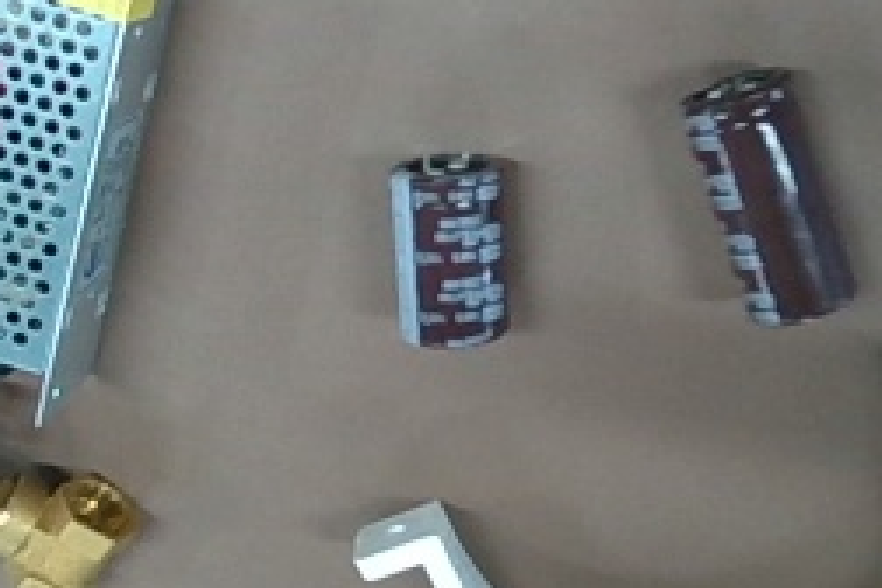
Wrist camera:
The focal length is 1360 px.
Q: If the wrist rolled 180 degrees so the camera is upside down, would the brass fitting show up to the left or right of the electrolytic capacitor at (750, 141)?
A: right
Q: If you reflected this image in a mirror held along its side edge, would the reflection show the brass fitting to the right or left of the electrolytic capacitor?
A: right
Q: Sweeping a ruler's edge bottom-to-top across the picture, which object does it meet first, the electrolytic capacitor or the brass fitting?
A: the brass fitting
